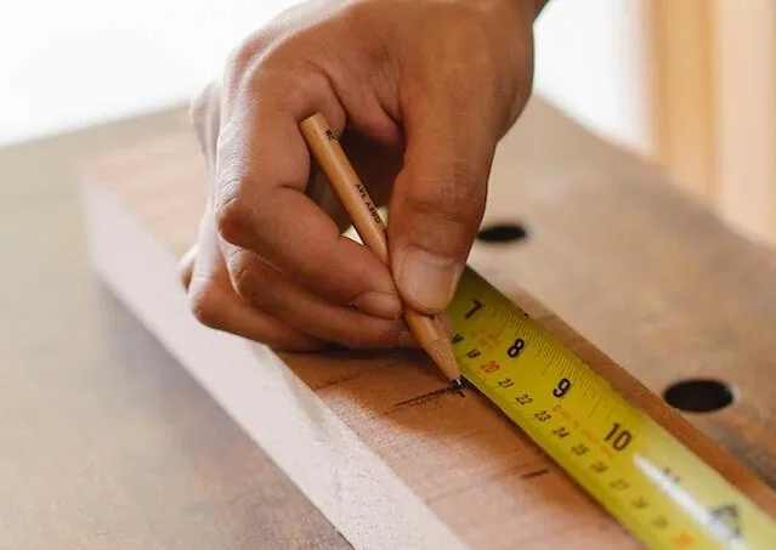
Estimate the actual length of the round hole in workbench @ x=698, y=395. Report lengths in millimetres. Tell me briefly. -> That's around 22 millimetres.
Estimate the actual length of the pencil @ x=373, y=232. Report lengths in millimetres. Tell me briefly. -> That's around 89 millimetres.
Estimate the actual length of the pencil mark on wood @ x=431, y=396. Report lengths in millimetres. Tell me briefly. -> That's around 21 millimetres.
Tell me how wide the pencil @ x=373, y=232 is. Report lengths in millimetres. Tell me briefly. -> Approximately 7 millimetres.
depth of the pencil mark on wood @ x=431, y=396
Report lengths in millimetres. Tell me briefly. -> Looks like 609 millimetres.
